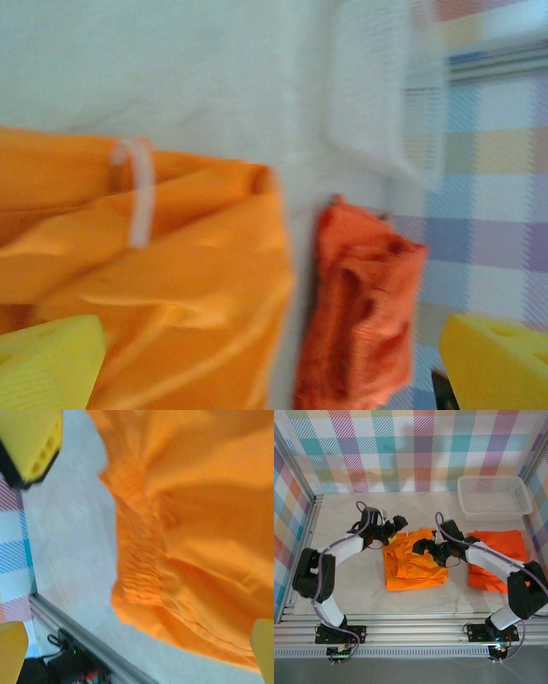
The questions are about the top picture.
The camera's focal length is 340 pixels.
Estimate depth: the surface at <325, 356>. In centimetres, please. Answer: Roughly 40.0 centimetres.
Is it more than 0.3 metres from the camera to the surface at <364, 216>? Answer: Yes
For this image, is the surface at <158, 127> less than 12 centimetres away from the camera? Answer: No
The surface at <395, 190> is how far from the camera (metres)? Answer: Maybe 0.738 metres.
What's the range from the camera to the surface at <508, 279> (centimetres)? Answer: That's 61.4 centimetres.
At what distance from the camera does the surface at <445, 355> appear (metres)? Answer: It's about 0.091 metres away.
